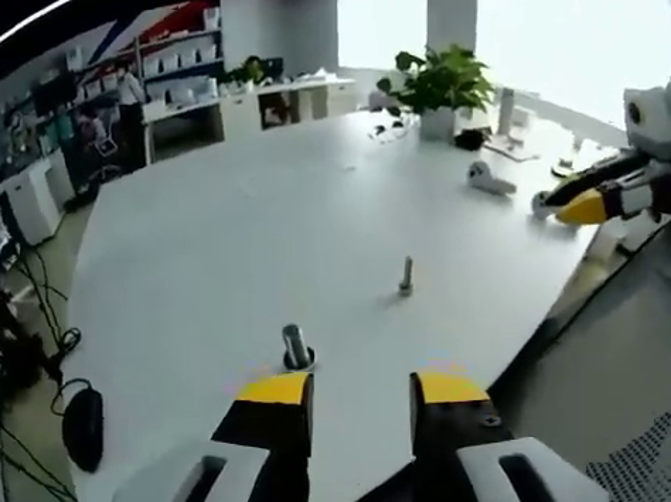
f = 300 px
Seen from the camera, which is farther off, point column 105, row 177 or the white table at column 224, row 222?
Point column 105, row 177
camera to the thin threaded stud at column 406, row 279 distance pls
0.388 metres
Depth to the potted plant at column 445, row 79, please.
0.818 metres
